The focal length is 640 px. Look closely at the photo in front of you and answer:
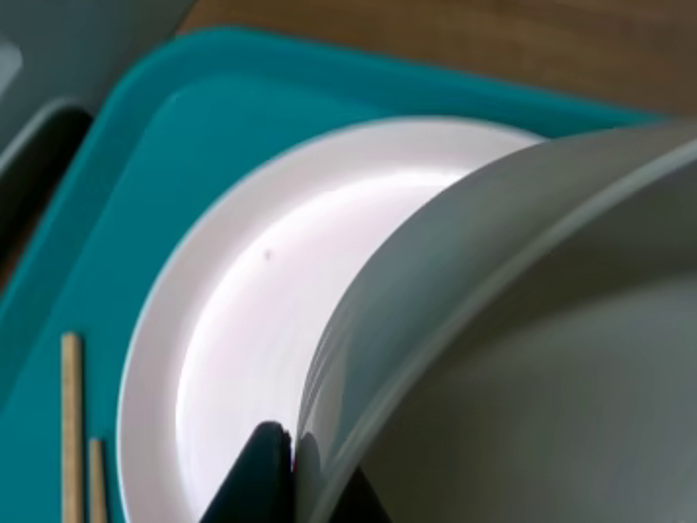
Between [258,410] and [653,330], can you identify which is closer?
[653,330]

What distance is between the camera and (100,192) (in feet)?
0.858

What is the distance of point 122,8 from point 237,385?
0.165 meters

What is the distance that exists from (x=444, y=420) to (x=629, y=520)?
0.036 m

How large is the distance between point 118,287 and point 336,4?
0.153 m

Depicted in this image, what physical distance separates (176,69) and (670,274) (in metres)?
0.218

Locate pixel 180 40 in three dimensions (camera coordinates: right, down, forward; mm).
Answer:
(-73, -96, 264)

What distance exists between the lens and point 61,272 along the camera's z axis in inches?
10.05

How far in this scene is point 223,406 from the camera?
219 mm

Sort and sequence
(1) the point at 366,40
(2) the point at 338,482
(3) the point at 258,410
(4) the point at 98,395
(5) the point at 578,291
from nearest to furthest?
(2) the point at 338,482, (5) the point at 578,291, (3) the point at 258,410, (4) the point at 98,395, (1) the point at 366,40

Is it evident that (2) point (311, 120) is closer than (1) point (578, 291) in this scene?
No

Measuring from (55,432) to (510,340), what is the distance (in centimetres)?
19.1

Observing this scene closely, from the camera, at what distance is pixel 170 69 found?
0.267m

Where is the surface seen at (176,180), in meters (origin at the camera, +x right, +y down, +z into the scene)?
(-0.072, -0.034, 0.260)

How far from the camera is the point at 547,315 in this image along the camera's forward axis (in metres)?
0.121

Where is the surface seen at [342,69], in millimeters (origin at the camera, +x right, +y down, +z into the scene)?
(-3, -76, 247)

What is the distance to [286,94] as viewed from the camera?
10.26 inches

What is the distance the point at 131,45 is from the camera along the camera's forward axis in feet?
0.882

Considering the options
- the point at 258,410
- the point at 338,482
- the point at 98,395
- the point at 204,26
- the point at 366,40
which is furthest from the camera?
the point at 204,26

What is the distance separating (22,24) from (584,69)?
0.210m

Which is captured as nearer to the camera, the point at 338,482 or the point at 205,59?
the point at 338,482

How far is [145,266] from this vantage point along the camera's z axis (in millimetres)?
251

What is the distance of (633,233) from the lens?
11.1cm
